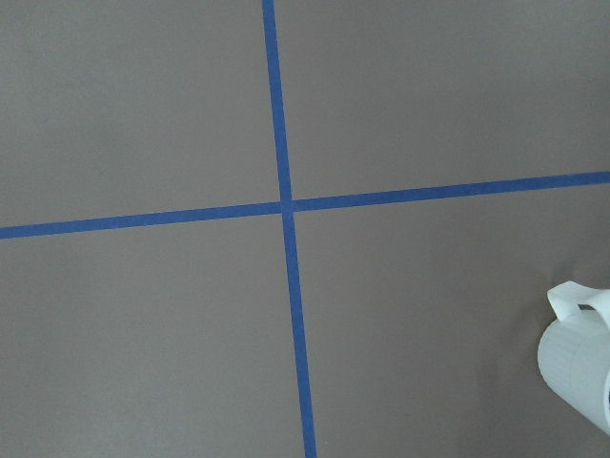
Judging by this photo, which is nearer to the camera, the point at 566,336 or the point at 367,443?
the point at 566,336

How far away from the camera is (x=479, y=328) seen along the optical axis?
36.7 centimetres

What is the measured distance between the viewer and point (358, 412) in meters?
0.372

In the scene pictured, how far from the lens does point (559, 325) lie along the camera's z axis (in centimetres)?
35.0

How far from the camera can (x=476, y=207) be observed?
0.366 meters

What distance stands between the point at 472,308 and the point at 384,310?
7.2cm

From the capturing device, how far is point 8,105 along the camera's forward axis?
38.8 cm

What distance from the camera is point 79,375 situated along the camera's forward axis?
0.385 metres

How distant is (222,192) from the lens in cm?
37.7

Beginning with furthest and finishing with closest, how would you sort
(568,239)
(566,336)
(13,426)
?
(13,426) > (568,239) > (566,336)

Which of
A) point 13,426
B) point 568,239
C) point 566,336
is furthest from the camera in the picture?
point 13,426

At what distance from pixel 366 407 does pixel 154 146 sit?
0.285 metres

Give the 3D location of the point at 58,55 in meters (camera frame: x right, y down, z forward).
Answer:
(-0.215, -0.153, 0.385)

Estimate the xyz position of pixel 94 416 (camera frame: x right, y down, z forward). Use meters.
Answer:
(-0.183, 0.161, 0.385)

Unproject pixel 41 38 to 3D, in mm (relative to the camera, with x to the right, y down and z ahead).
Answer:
(-231, -169, 386)

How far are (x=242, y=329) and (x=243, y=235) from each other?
0.264 ft

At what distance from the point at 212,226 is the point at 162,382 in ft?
0.461

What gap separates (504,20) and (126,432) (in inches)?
18.60

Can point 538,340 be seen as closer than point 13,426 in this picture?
Yes

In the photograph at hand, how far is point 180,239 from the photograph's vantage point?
0.380m

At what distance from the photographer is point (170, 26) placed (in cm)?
37.9

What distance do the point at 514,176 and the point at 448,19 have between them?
14.1 centimetres
